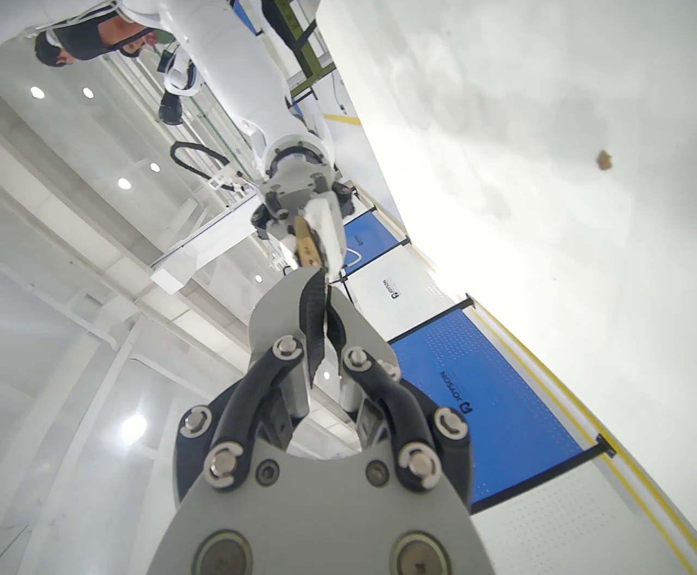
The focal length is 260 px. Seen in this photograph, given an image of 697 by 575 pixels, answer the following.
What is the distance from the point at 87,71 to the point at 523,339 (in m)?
6.25

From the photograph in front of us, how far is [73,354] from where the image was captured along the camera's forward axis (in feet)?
8.69

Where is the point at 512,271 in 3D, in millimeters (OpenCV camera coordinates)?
(251, -26, 349)

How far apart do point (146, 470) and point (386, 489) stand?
3939 millimetres

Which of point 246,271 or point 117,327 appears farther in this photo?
point 246,271

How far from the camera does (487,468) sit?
1.65 metres

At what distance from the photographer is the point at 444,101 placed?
283 mm

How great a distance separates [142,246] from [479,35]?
5185 millimetres

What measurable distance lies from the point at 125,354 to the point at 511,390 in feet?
13.32

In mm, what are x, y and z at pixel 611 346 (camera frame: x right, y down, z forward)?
(275, 55, 234)

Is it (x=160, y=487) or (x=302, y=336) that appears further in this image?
(x=160, y=487)

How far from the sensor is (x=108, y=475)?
2422mm

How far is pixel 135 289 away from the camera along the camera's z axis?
3.79 m

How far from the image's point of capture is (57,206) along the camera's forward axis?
3.02 m

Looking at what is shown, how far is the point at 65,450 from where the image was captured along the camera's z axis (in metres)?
2.22

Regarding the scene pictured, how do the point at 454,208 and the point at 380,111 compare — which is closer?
the point at 454,208

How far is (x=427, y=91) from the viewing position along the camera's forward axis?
302 mm

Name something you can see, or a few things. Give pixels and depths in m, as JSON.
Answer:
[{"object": "table", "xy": [490, 163], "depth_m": 0.272}]
